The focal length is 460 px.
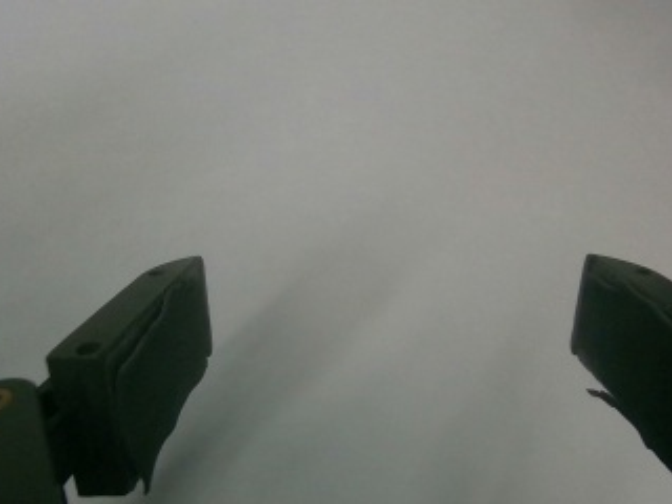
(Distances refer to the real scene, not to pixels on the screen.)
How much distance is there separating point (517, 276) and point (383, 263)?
55 millimetres

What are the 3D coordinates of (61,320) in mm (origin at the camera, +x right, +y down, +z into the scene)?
(-78, 19, 131)

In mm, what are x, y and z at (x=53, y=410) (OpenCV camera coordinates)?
(-40, 22, 65)

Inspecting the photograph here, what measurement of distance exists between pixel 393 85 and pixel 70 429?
17.4 cm

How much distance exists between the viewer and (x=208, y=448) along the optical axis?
5.02 inches

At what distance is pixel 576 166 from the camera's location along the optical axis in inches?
8.04

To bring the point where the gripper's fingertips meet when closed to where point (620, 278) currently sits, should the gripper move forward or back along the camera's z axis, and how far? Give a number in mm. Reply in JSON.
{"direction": "back", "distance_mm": 31}

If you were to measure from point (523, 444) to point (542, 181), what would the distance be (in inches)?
4.28

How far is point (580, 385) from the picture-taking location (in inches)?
6.42

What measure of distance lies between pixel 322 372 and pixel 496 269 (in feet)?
0.258

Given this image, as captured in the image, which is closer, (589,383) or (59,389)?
(59,389)

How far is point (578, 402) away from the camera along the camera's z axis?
160mm

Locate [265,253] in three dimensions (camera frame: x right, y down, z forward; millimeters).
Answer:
(-23, 0, 153)

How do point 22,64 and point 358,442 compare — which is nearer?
point 358,442

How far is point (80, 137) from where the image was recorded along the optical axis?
153 mm

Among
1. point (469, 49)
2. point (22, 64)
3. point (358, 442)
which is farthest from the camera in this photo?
point (469, 49)

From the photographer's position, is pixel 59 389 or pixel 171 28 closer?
pixel 59 389

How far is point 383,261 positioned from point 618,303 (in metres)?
0.089

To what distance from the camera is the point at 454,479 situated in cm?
14.0

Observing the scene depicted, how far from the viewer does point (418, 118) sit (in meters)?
0.192

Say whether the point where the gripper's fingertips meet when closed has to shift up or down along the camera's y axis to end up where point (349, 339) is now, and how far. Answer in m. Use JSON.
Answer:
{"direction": "down", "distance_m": 0.021}

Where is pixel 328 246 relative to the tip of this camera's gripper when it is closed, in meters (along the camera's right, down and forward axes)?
(-0.015, -0.009, 0.047)

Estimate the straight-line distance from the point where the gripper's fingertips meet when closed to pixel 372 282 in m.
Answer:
0.046

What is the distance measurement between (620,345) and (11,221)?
0.161m

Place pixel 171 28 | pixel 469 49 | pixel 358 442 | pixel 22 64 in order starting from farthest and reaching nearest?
pixel 469 49 > pixel 171 28 > pixel 22 64 > pixel 358 442

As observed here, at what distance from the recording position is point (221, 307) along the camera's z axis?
14.3 cm

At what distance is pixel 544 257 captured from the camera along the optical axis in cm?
18.1
